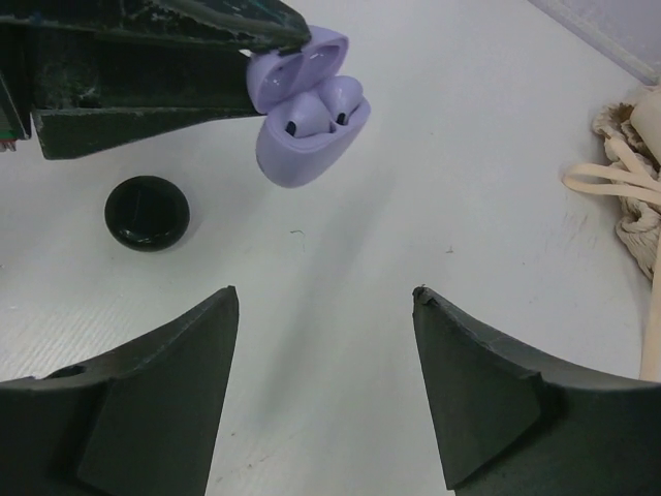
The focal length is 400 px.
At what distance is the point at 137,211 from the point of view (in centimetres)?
24.1

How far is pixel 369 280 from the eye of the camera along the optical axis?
292mm

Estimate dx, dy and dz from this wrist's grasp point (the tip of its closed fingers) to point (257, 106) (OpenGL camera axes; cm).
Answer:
(-2.0, 6.0, 2.7)

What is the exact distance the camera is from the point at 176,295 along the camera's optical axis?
0.252m

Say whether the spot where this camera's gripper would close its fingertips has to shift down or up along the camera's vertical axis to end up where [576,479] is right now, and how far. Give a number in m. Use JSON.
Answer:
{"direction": "down", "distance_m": 0.017}

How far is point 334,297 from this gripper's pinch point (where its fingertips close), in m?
0.133

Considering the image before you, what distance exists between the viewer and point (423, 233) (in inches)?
12.52

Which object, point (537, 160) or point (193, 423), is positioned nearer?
point (193, 423)

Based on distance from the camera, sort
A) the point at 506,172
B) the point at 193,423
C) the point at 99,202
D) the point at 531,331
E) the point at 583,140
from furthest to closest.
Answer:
the point at 583,140
the point at 506,172
the point at 531,331
the point at 99,202
the point at 193,423

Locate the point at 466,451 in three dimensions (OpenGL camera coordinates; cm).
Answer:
(3.2, -4.7, -9.4)

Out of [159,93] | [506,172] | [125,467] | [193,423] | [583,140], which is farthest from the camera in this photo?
[583,140]

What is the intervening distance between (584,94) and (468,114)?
161 millimetres

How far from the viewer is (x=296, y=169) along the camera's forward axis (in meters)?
0.132

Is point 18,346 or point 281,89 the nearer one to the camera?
point 281,89

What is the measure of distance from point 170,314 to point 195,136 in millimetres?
126

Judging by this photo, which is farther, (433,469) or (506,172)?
(506,172)

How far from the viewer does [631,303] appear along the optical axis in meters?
0.360

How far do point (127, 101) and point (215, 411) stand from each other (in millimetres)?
95

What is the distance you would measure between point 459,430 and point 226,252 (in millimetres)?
201

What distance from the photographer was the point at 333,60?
13.8 cm

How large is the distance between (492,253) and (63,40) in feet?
1.013

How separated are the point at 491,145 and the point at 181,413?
35.5cm

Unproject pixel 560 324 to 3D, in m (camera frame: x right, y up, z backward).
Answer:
(0.190, -0.062, -0.330)

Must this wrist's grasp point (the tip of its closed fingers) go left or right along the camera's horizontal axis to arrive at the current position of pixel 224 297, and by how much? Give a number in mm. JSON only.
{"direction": "left", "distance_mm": 33}

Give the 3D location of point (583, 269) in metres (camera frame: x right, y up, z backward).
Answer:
(0.224, -0.018, -0.355)

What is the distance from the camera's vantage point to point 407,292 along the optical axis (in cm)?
29.8

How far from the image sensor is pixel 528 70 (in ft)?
1.355
